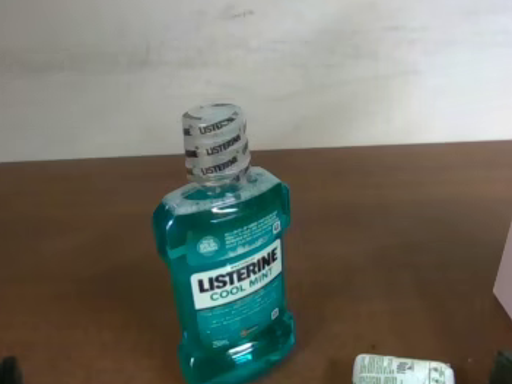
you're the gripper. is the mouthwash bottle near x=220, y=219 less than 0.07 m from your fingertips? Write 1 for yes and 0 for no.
0

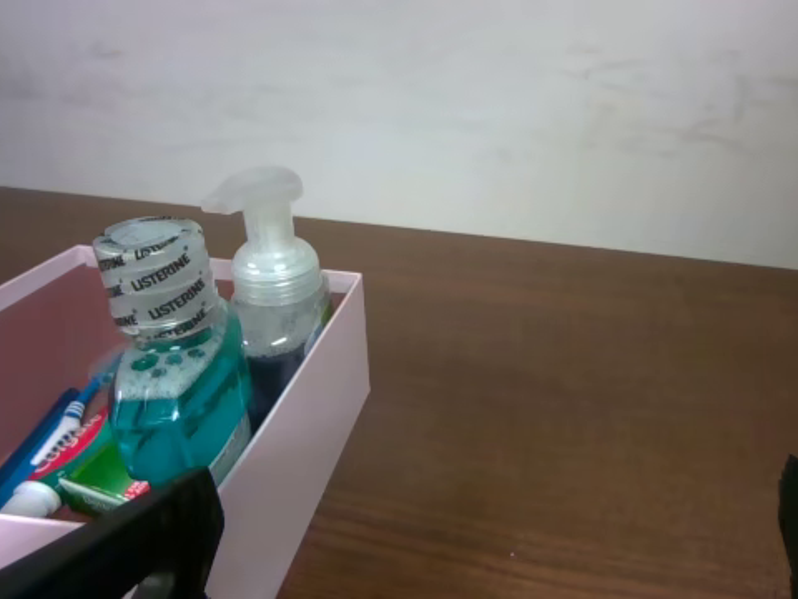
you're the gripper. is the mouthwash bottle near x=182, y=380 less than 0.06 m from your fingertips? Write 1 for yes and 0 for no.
0

